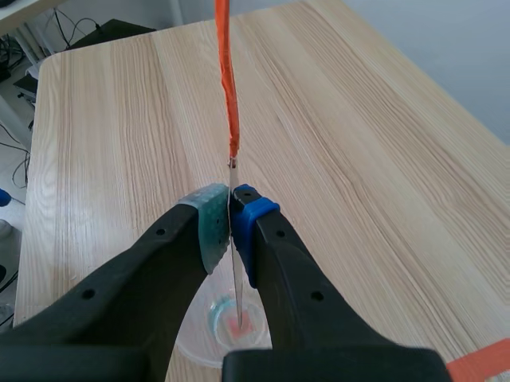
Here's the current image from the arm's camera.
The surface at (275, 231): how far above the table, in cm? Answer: It's 23.4 cm up.
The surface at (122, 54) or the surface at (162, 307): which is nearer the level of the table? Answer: The surface at (122, 54) is lower.
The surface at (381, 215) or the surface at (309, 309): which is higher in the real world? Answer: The surface at (309, 309) is higher.
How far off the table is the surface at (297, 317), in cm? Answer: Its height is 25.3 cm.
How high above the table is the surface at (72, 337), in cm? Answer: It's 25.9 cm up.
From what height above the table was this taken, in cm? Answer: It's 31.7 cm up.
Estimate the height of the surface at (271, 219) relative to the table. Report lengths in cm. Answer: It's 23.1 cm up.
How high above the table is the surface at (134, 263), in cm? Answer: It's 24.7 cm up.
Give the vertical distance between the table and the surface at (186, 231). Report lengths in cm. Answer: Its height is 23.3 cm.
